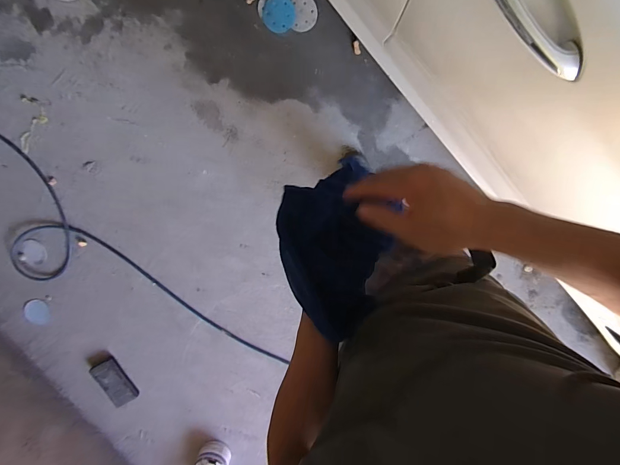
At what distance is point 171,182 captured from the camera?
1314mm

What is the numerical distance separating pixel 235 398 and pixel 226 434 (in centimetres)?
15.6

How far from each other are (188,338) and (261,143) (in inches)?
33.21

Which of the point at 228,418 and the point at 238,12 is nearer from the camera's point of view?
the point at 238,12

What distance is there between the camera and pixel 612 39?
415 millimetres

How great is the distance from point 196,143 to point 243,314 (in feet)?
2.33

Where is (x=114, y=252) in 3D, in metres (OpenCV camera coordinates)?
(-0.779, 0.081, 1.335)

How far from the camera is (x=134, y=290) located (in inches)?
53.29

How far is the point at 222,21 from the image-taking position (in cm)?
124.6

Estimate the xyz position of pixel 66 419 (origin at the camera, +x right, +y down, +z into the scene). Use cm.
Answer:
(-91.5, 70.1, 125.9)

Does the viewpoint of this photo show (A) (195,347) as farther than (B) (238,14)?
Yes

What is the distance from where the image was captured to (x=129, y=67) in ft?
4.20

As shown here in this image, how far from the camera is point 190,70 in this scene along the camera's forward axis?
1.27 meters

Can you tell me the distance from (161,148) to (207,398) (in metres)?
1.05

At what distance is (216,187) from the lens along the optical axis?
52.34 inches

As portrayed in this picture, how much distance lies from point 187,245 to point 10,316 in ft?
2.19

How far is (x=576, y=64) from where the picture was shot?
1.485ft

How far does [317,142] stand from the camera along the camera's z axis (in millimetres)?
1306

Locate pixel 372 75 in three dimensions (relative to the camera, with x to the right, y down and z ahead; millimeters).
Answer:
(233, -582, 1236)

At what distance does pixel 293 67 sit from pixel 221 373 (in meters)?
1.27
